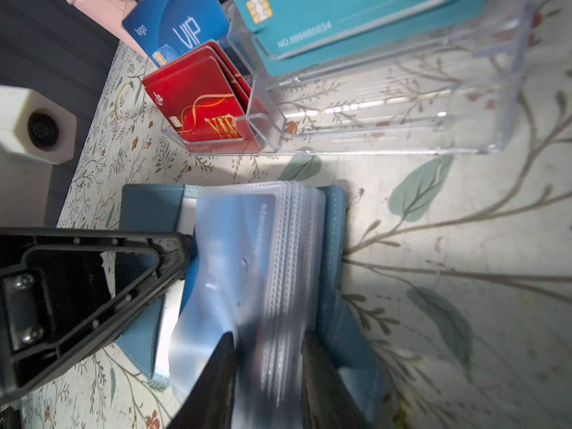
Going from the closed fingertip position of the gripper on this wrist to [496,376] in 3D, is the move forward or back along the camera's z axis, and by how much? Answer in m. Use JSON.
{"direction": "back", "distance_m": 0.020}

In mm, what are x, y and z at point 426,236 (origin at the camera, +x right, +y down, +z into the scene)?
(51, 7, 92)

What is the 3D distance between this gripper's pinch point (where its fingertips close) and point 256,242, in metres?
0.038

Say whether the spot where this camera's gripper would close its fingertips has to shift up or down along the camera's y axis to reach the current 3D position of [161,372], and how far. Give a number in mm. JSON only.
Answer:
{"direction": "down", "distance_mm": 30}

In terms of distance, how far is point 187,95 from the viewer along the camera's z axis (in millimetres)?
146

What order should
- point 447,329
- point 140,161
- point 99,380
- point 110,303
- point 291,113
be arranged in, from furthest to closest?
point 140,161 > point 99,380 > point 291,113 > point 110,303 > point 447,329

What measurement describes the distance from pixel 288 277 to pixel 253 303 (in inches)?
0.68

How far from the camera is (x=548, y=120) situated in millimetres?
81

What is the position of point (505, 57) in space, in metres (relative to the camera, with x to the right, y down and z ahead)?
(0.078, -0.053, 0.091)

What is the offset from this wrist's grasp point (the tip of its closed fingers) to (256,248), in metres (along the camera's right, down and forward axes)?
(-0.005, -0.035, 0.005)

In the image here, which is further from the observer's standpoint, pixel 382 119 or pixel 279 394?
pixel 382 119

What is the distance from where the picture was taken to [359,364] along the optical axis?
0.090 metres

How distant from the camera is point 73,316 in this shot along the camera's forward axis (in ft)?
0.365

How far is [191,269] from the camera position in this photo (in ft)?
0.410

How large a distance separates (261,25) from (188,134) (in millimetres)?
102

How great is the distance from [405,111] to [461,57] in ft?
0.083

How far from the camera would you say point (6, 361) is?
89 mm

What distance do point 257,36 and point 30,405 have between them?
0.496m

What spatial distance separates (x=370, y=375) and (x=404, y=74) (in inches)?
4.60

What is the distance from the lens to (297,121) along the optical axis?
141 millimetres

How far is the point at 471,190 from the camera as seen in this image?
0.088m

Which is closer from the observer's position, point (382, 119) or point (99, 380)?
point (382, 119)

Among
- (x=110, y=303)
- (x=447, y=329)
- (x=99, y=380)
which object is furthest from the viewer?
(x=99, y=380)

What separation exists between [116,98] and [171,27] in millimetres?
361

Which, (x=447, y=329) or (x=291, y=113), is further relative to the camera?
(x=291, y=113)

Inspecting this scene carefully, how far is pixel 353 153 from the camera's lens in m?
0.117

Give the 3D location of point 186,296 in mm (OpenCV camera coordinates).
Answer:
(-52, 40, 123)
